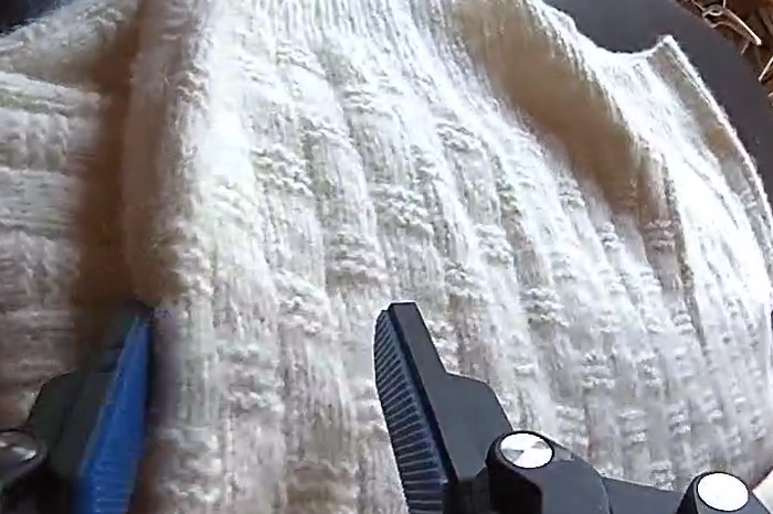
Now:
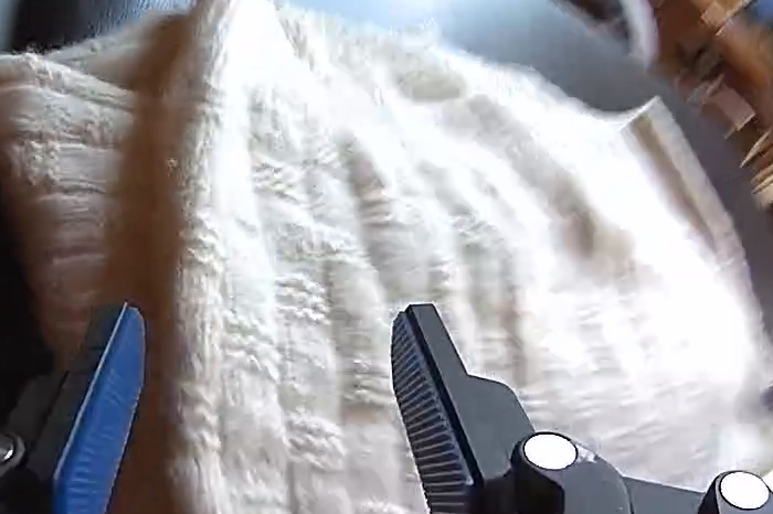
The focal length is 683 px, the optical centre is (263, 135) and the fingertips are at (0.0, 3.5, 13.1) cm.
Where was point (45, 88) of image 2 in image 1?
out of view
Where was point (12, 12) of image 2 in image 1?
out of view
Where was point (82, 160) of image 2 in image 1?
[5, 188]
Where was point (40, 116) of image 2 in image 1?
out of view
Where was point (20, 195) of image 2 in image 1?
out of view
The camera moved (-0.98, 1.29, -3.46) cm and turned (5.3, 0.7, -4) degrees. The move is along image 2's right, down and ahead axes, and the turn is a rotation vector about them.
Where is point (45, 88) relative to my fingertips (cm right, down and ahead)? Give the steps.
In image 1: out of view, so can't triangulate
Depth by eye ≈ 18.0 cm
Right of the camera ≈ -6.0 cm
Down from the camera ≈ -1.3 cm
Offset = (right, down, depth) − fingertips = (-6.0, -1.3, 18.0) − (0.0, 3.5, 13.1) = (-6.0, -4.8, 4.9) cm
Is that point where the fingertips would close? no
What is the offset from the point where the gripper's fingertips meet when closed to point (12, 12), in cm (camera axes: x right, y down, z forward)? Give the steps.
In image 1: out of view, so can't triangulate
Depth by eye ≈ 24.3 cm
Right of the camera ≈ -9.5 cm
Down from the camera ≈ -4.6 cm
Offset = (right, down, depth) − fingertips = (-9.5, -4.6, 24.3) − (0.0, 3.5, 13.1) = (-9.5, -8.1, 11.2) cm
Is that point where the fingertips would close? no
